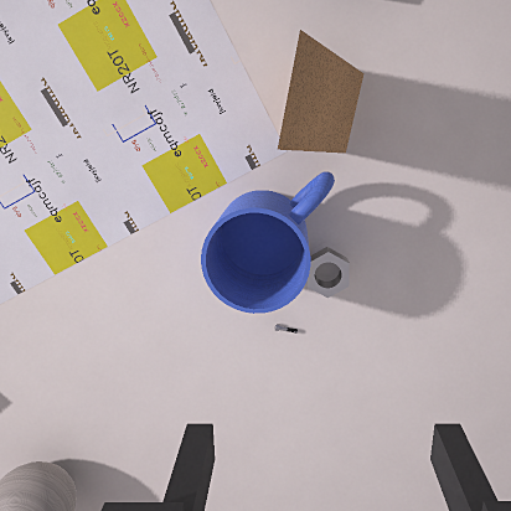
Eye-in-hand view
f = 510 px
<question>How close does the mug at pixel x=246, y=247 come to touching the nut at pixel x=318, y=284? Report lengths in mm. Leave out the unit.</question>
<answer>5</answer>
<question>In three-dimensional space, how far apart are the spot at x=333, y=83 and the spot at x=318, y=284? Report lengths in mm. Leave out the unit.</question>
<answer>149</answer>
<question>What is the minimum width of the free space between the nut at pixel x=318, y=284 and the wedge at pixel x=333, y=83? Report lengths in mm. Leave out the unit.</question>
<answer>72</answer>
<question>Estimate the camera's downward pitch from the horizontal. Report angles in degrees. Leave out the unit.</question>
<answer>75</answer>
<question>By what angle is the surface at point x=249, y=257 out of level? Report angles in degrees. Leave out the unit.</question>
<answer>0</answer>
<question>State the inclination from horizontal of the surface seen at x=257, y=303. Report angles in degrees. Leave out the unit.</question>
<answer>89</answer>
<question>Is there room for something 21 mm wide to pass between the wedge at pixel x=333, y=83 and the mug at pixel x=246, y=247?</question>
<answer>no</answer>
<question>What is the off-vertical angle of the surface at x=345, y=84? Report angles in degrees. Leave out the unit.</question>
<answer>21</answer>
